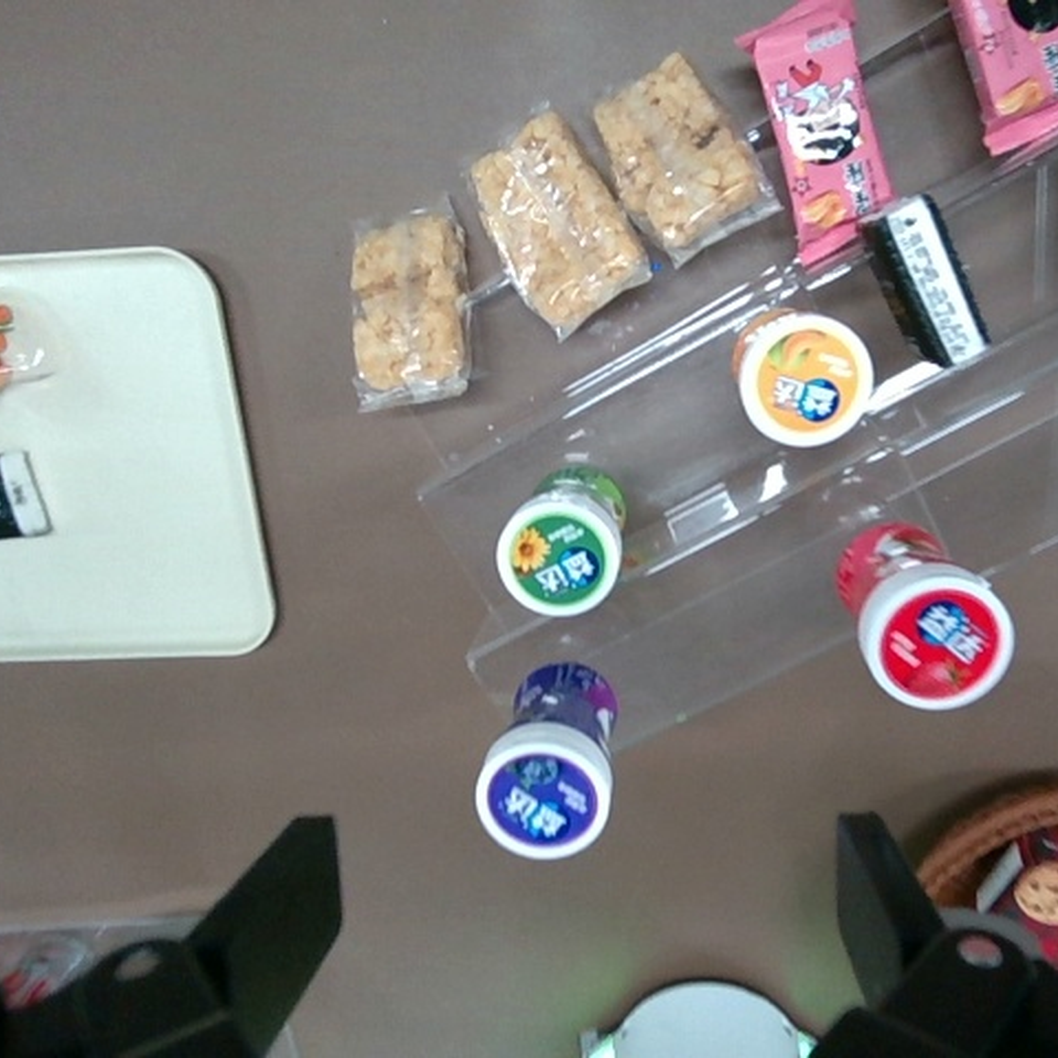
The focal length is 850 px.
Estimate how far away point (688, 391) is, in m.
0.52
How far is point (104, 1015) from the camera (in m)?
0.09
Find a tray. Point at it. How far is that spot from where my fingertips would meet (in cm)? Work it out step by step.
Where the fingertips would meet: at (595, 822), depth: about 15.5 cm
Tray: at (155, 441), depth: about 54.8 cm
Forward = object depth - fingertip depth = 54.8 - 15.5 = 39.3 cm
Right of the fingertips: about -31.1 cm
Down from the fingertips: about -11.1 cm
Straight-line distance = sqrt(forward^2 + right^2 + down^2) = sqrt(39.3^2 + (-31.1)^2 + (-11.1)^2) = 51.3 cm
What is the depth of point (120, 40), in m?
0.49
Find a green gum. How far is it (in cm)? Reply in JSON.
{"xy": [558, 543], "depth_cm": 37.8}
